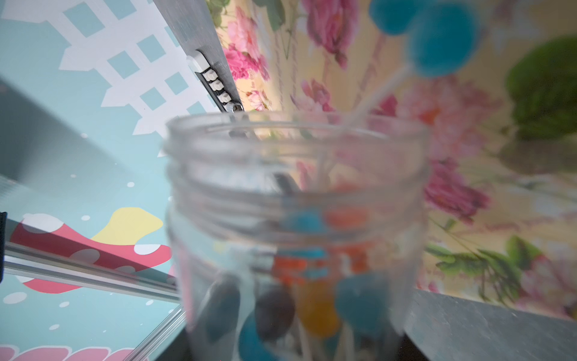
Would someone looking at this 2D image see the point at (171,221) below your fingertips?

No.

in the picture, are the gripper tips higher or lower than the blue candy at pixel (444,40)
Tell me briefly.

In the picture, the gripper tips appear lower than the blue candy at pixel (444,40).

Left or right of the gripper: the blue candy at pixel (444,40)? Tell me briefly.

Going by the photo, right.

